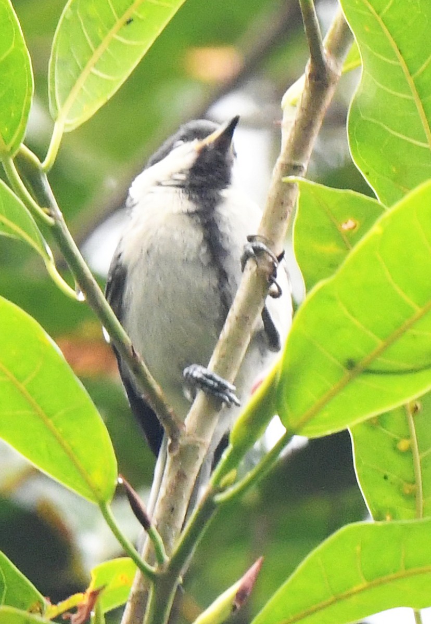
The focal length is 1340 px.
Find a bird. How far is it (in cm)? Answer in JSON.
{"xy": [190, 275], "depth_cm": 32.1}
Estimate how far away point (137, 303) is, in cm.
33.4
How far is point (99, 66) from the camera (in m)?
0.209
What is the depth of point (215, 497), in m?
0.180
